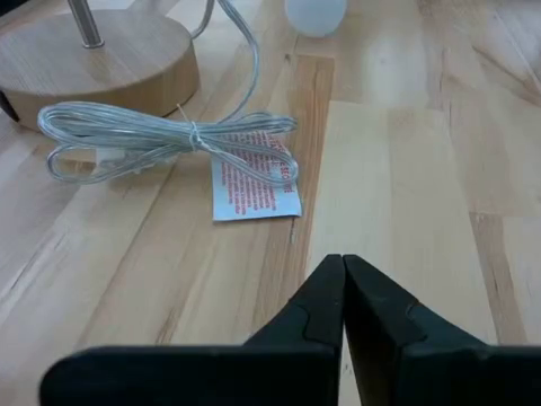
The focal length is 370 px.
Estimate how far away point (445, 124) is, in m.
0.275
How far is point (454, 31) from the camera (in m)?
0.384
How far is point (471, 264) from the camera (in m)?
0.195
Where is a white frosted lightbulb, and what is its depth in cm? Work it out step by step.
Position in the image: (304, 17)
Edges: (287, 18), (342, 18)
Size in the image = 342 - 287 = 55 px
Real size: about 5.0 cm
Depth = focal length * real size / size in the image = 370 * 5.0 / 55 = 33.6 cm
